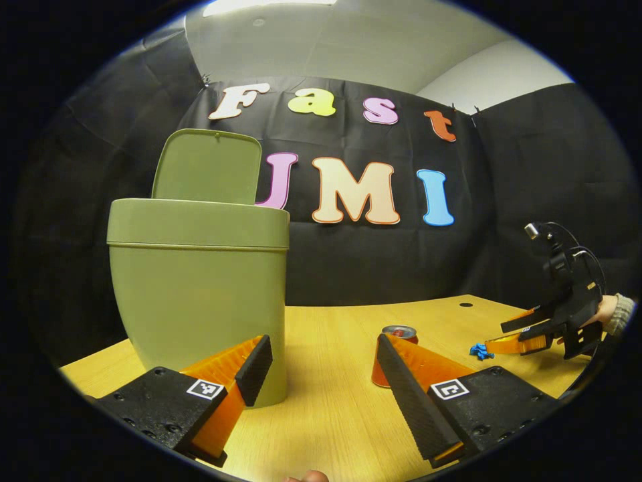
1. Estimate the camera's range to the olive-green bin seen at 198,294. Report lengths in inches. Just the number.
5.9
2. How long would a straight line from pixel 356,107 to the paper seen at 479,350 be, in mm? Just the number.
1113
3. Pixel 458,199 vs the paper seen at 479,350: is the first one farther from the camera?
Yep
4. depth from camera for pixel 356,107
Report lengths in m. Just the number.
0.812
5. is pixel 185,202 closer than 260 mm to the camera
Yep
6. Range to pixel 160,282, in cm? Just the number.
13.4
